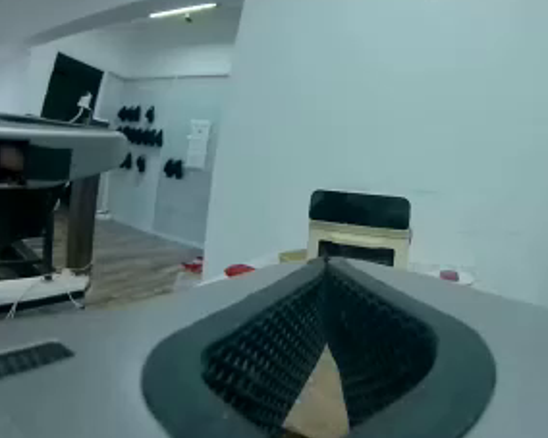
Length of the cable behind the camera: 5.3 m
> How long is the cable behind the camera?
The cable behind the camera is 5.3 m long.
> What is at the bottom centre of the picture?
Dark gripper fingers
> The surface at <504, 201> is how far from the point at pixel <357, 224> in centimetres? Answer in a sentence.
I'd say 70.4 cm.
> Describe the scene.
A gripper with dark, textured fingers is in the foreground of an indoor room with pale walls. Beyond it is a cream, box-like object with a black top, with a few small red items nearby. On the left are some equipment, a wooden-looking floor and rows of dark objects on the far wall.
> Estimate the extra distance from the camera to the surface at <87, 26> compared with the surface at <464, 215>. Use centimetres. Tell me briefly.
115.6 cm farther.
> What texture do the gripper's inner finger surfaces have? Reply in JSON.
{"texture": "bumpy grid"}
